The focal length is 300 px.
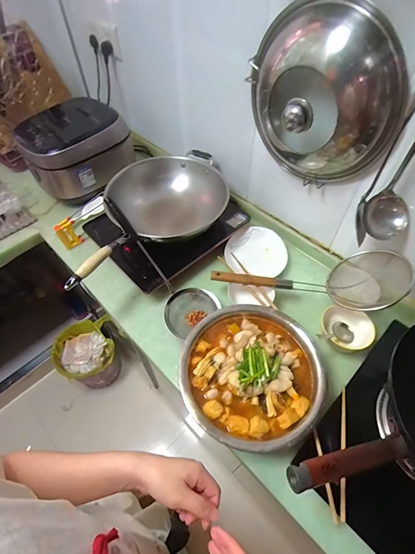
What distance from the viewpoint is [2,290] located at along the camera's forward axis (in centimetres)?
140.7

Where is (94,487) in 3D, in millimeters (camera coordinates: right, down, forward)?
(-140, 261, 369)

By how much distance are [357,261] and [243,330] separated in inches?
14.28

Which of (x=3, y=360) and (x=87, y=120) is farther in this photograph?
(x=3, y=360)

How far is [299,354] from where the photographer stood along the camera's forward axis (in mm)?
629

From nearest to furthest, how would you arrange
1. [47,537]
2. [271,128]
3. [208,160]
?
[47,537] → [271,128] → [208,160]

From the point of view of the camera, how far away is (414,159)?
547mm

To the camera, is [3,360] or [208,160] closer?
[208,160]

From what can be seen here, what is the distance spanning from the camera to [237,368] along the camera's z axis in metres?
0.59

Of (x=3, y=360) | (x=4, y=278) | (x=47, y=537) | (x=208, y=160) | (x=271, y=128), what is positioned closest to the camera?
(x=47, y=537)

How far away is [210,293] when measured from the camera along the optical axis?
72.8cm

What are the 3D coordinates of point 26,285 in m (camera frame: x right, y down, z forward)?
(-0.882, 0.043, 1.444)

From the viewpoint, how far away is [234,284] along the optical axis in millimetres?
741

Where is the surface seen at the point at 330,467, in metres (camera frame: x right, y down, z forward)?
(0.165, 0.256, 0.399)

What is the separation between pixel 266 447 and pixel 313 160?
62.5 centimetres

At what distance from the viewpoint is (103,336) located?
4.454 ft

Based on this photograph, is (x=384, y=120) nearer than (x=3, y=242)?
Yes

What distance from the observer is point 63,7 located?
116.6cm

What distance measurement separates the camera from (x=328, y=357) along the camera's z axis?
2.244 ft

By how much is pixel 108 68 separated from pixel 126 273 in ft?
2.63

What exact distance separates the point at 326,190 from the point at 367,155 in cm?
13.4

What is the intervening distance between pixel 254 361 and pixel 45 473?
377mm

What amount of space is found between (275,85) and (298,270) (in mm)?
465
